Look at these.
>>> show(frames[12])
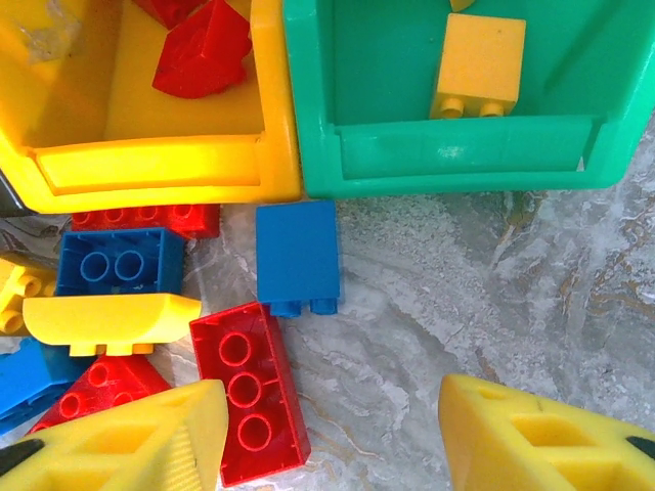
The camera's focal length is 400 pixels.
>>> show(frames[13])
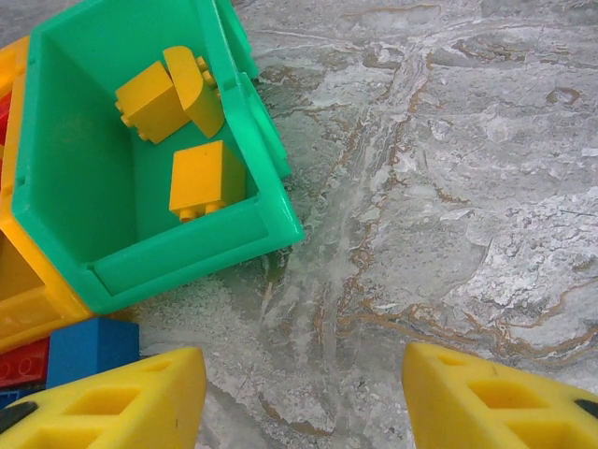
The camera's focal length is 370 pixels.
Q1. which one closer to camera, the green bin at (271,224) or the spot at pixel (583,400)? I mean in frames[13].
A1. the spot at pixel (583,400)

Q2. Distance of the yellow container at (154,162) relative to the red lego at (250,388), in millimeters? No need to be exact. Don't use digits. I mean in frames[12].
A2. ninety-seven millimetres

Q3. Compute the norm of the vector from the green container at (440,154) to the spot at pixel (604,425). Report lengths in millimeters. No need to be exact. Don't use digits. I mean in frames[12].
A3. one hundred four millimetres

